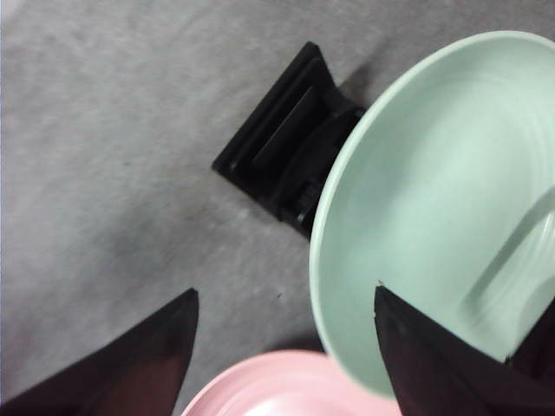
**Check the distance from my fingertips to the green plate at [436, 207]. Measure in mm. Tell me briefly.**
Around 125 mm to the green plate at [436, 207].

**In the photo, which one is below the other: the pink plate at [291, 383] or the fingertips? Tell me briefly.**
The pink plate at [291, 383] appears below the fingertips in the photo.

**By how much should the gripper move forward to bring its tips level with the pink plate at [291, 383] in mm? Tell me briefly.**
Estimated 119 mm.

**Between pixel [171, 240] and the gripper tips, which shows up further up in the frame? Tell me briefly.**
Pixel [171, 240] is further up in the frame.

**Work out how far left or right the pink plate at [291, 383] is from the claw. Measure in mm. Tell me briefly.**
Roughly 5 mm right.

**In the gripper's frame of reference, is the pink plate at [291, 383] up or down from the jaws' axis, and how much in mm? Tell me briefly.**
Approximately 155 mm down.

